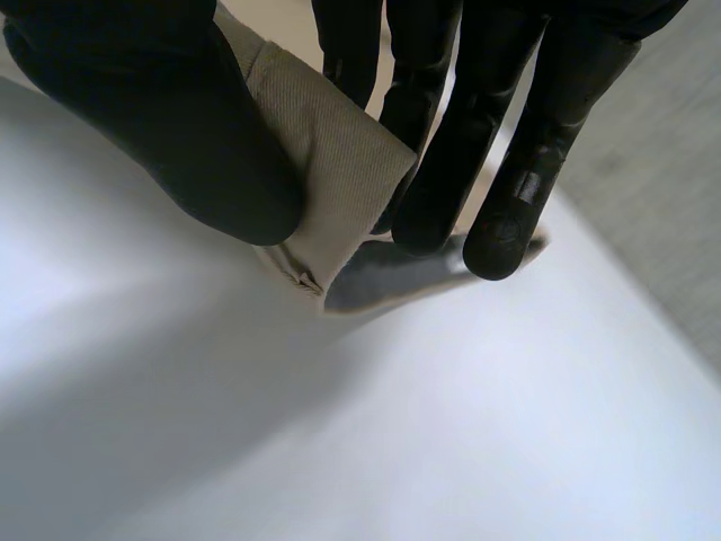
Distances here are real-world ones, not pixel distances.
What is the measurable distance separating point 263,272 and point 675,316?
579mm

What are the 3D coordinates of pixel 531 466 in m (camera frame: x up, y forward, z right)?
(-0.121, 0.267, 0.106)

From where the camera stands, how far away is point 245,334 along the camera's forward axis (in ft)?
0.67

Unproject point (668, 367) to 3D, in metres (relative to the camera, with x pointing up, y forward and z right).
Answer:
(-0.115, 0.500, 0.355)

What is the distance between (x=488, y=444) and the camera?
0.25m

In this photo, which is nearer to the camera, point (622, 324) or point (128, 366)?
point (128, 366)

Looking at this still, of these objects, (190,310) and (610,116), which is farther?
(610,116)

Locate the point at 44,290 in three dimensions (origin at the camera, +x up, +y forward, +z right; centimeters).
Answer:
(-0.9, 16.9, -12.0)

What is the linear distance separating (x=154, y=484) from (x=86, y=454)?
0.080 feet

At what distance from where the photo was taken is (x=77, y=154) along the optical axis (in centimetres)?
21.0

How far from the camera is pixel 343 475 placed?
18.9cm

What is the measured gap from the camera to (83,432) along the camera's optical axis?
148mm

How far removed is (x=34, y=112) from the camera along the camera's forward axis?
8.28 inches

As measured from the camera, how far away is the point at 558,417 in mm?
312

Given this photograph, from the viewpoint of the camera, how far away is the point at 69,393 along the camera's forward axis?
0.500 ft

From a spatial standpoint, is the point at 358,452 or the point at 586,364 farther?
the point at 586,364

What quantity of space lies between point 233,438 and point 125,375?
47 mm

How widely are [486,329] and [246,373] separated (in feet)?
0.62

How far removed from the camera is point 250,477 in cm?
16.8

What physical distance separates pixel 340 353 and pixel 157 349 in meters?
0.09

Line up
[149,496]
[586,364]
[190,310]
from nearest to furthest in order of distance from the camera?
[149,496]
[190,310]
[586,364]

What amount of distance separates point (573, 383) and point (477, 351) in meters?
0.11

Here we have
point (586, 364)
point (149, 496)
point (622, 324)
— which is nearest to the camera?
point (149, 496)
